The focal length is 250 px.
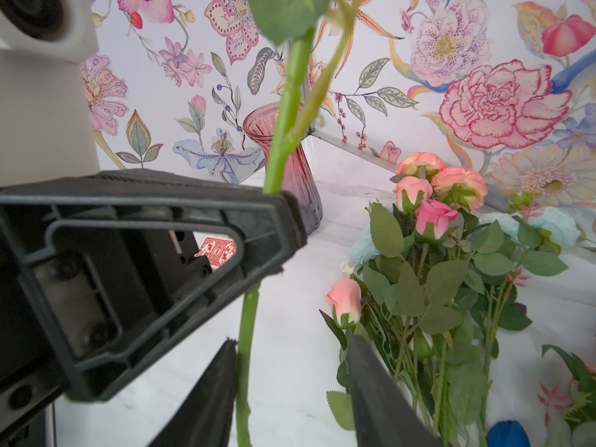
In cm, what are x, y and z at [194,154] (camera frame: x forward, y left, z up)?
(59.3, 25.2, 15.7)

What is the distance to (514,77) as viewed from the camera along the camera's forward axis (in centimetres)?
35.1

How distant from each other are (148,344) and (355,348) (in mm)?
67

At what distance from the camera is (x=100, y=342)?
0.248 feet

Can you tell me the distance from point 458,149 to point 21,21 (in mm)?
552

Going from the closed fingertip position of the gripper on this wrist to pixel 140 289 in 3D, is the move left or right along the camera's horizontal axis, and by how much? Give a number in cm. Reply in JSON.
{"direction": "left", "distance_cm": 5.1}

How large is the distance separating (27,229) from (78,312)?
0.026 metres

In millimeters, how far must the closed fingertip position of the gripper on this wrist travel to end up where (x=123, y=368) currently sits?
55

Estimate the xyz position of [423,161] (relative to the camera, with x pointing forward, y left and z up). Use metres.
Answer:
(0.419, -0.209, 0.097)

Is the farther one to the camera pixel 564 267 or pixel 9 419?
pixel 564 267

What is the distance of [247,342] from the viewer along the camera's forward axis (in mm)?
92

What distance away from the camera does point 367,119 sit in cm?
58.6

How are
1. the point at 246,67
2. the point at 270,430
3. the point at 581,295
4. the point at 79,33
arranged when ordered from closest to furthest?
1. the point at 79,33
2. the point at 270,430
3. the point at 581,295
4. the point at 246,67

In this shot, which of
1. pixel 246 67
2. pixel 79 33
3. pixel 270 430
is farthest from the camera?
pixel 246 67

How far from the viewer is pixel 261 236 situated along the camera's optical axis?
0.064 m

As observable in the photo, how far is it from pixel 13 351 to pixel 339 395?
279 millimetres

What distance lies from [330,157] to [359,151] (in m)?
0.080

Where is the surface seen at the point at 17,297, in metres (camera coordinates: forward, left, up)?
(0.071, 0.082, -0.020)

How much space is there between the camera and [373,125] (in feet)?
1.908

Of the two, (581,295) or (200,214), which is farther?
(581,295)

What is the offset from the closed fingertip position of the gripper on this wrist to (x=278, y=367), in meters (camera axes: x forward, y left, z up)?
(0.260, 0.025, -0.140)

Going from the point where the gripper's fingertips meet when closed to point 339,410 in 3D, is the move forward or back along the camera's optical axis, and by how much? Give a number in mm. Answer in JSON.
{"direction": "forward", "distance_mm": 178}

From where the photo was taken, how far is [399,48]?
44.3cm

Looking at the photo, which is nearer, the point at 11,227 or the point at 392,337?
the point at 11,227

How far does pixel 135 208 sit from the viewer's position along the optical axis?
6.6cm

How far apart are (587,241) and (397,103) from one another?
36.8 centimetres

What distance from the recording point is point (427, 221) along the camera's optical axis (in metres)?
0.332
